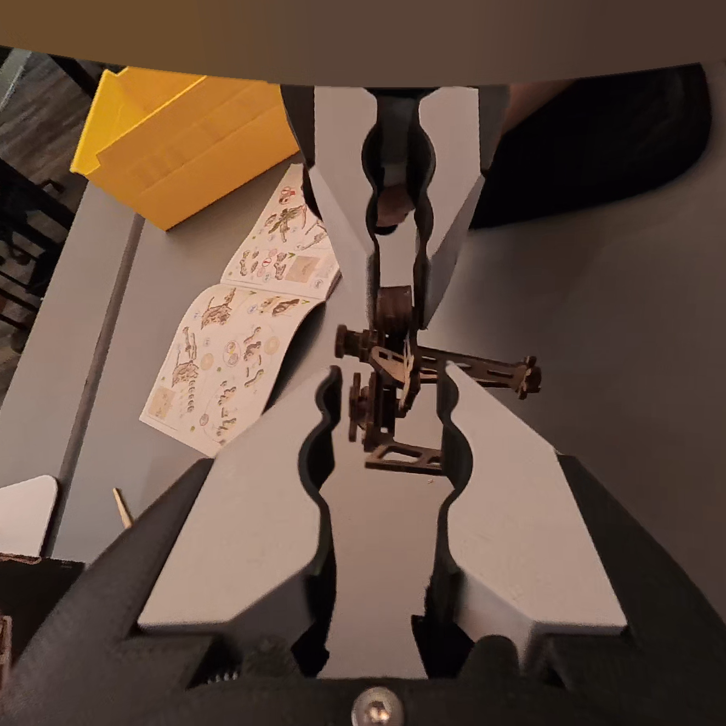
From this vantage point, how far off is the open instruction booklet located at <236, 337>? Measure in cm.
~38.1 cm

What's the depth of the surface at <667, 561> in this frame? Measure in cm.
~6.6 cm

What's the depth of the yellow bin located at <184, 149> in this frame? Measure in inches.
~19.0 in

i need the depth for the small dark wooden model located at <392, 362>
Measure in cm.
~15.7 cm

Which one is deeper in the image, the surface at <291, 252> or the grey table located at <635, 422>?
the surface at <291, 252>

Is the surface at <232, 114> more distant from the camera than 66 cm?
no

